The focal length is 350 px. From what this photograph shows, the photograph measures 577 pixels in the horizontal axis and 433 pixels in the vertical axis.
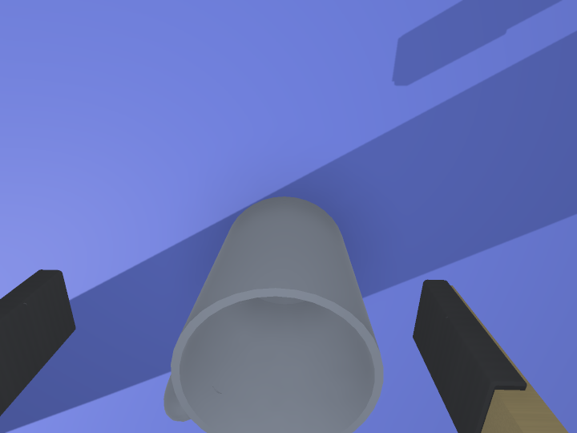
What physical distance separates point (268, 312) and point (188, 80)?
5.49 inches

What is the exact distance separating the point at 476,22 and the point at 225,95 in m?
0.130

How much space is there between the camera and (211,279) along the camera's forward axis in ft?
0.442

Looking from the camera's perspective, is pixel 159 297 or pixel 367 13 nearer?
pixel 367 13

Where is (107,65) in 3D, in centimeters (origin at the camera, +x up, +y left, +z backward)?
(7.9, 9.4, -18.0)

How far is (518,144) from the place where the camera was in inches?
7.49

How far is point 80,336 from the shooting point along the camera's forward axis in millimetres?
239

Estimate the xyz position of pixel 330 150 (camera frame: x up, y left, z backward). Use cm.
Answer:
(3.7, -2.3, -19.3)

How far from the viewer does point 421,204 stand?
20.3 cm

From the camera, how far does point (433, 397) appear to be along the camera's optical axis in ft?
0.827

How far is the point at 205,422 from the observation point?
12.9 cm

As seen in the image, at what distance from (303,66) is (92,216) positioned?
151mm

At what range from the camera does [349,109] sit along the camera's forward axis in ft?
0.609

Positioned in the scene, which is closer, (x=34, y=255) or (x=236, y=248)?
(x=236, y=248)

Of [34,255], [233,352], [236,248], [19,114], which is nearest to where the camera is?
[236,248]

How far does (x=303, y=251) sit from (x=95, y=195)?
14.0cm

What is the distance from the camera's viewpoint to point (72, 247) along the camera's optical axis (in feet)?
0.710
